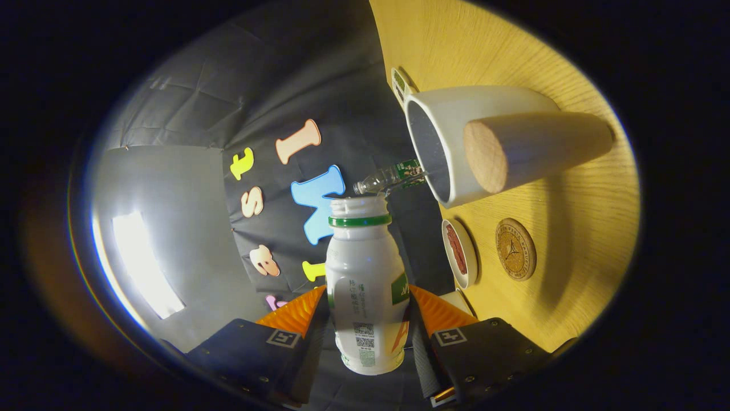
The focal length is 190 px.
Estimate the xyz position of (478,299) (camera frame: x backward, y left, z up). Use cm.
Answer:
(-31.0, -23.1, -21.3)

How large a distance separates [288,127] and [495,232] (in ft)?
3.450

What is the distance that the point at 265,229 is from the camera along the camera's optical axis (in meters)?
1.010

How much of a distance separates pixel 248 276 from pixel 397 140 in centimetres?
144.3

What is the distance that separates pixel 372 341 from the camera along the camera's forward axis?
0.095 meters

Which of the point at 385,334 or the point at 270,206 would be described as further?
the point at 270,206

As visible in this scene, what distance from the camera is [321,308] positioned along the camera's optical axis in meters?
0.103

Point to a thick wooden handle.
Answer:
(535, 152)

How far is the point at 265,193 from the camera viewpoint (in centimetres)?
97.5

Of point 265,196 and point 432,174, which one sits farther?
point 265,196

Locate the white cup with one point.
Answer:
(456, 114)

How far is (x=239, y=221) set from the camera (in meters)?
1.097

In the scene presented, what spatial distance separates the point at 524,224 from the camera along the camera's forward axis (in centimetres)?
12.1

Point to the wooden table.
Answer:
(570,296)

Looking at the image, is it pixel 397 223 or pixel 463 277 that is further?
pixel 397 223

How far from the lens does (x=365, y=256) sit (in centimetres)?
9.6

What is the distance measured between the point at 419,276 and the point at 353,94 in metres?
1.008

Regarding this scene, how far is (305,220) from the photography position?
900 millimetres

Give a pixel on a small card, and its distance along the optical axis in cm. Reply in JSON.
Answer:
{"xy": [400, 86], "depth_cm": 36.1}

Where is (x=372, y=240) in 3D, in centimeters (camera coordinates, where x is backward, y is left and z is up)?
(-9.9, -0.1, -1.7)

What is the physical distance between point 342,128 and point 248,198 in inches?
31.15

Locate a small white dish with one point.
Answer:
(459, 252)

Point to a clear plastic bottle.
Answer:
(391, 177)
